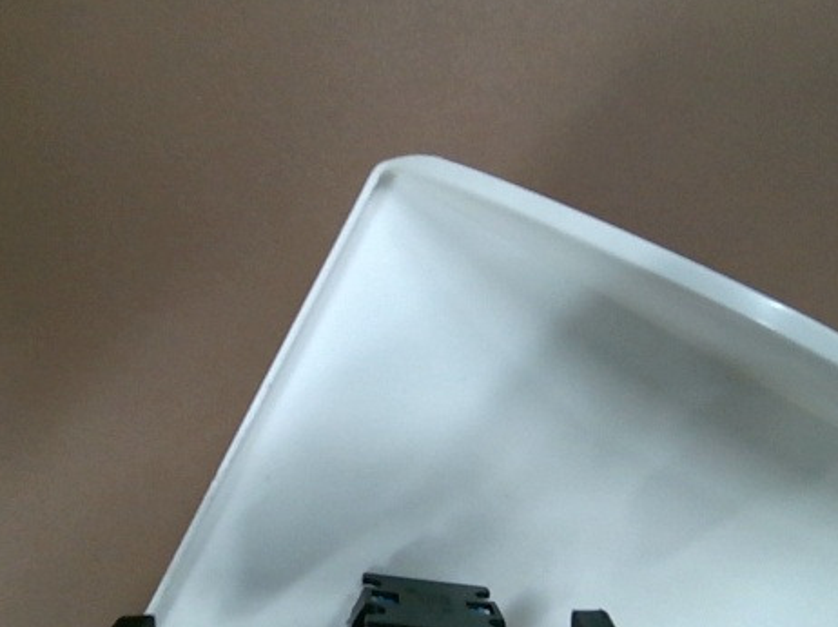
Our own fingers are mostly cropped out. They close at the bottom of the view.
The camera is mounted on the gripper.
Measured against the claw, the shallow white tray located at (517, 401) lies right.
